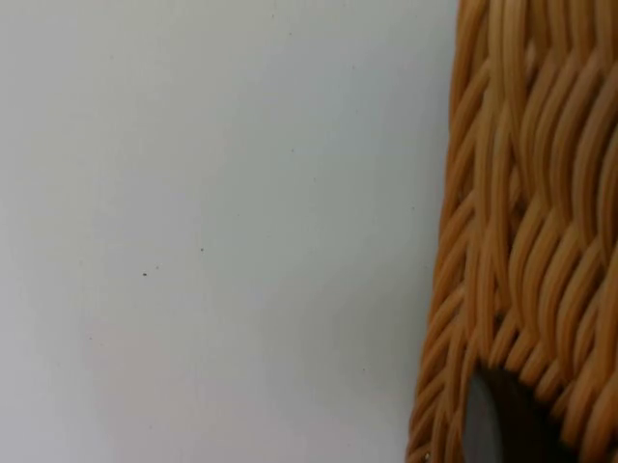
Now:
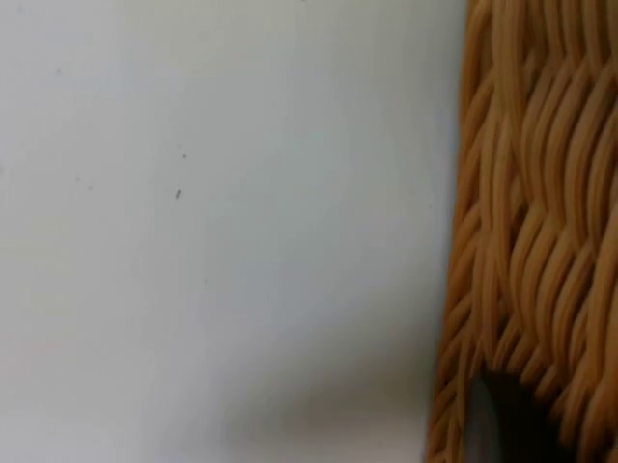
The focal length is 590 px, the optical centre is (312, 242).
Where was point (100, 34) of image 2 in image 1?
out of view
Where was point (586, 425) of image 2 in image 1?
on the gripper
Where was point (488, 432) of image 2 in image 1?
on the gripper
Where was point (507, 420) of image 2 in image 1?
on the gripper
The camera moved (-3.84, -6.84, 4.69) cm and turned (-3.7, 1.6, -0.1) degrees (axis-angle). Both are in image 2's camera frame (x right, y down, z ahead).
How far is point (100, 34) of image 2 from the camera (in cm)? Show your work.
Same point in image 1: out of view, so can't triangulate
Depth by eye ≈ 11.1 cm
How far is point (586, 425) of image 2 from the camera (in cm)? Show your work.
Same point in image 1: it moves with the camera, so can't triangulate
Depth by eye ≈ 11.0 cm
